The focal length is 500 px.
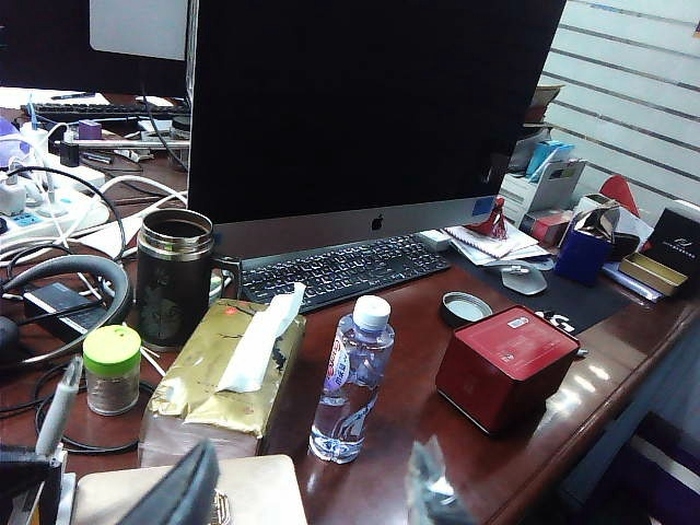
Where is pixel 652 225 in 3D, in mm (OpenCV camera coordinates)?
(739, -87, 1248)

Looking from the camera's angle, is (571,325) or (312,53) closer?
(312,53)

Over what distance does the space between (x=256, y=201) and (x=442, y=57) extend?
345 mm

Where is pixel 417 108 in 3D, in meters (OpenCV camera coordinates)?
(0.092, -0.231, 0.755)

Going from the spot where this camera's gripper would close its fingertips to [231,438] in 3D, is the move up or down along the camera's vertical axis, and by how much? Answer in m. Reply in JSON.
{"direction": "down", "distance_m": 0.113}

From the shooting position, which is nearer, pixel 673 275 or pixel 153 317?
pixel 153 317

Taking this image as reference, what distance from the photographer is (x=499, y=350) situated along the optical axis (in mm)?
598

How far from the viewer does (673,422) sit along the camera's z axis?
123.8 cm

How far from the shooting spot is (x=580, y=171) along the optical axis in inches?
49.27

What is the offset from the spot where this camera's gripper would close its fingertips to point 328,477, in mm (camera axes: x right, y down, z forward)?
(-19, 182, 410)

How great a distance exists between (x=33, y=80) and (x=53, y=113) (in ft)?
0.404

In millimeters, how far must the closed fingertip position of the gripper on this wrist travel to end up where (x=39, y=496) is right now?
290

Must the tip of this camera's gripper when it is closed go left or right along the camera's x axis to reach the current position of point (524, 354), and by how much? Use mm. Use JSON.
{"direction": "right", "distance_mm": 211}

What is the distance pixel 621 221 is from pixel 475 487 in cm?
91.2

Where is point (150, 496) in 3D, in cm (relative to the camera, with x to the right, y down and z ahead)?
(-3.2, 3.7, 7.8)

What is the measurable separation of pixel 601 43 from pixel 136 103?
3.925 ft

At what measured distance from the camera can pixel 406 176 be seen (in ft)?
2.689

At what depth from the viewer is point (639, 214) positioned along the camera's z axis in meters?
1.278

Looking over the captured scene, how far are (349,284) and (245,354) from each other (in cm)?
38.5

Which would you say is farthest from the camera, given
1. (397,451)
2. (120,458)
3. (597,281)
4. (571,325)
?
(597,281)

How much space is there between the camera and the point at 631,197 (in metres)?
1.258

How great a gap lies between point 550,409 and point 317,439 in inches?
13.59

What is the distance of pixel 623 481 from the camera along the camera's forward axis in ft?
4.067

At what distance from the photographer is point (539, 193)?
1.195m

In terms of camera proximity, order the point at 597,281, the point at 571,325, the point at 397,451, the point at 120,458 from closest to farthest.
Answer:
the point at 120,458
the point at 397,451
the point at 571,325
the point at 597,281

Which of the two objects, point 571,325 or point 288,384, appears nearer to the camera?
point 288,384

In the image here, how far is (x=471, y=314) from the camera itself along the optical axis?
2.724 ft
